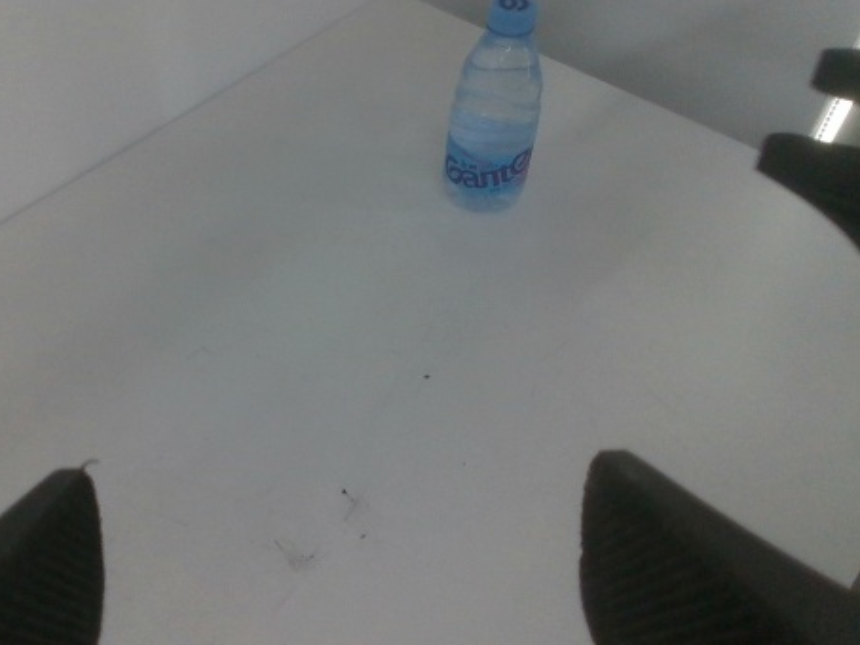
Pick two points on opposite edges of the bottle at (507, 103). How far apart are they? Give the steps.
Real size ~ 6.1 cm
Edge pixels: (454, 95), (538, 109)
Size in the image = sqrt((538 - 454)**2 + (109 - 95)**2) = 85 px
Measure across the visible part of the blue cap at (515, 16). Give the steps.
Real size ~ 3.1 cm
Edge pixels: (488, 16), (536, 16)
Size in the image = 536 - 488 = 48 px
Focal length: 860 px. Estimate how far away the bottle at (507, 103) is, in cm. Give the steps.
Depth = focal length * real size / size in the image = 860 * 6.1 / 85 = 61.7 cm
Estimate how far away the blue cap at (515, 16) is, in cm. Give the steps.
Depth = focal length * real size / size in the image = 860 * 3.1 / 48 = 55.5 cm
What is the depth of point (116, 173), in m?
0.719
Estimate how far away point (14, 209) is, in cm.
68.5
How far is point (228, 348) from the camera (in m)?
0.597
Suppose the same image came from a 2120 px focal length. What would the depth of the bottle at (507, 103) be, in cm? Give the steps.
Depth = focal length * real size / size in the image = 2120 * 6.1 / 85 = 152.1 cm
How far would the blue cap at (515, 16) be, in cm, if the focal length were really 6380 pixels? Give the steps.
Depth = focal length * real size / size in the image = 6380 * 3.1 / 48 = 412.0 cm
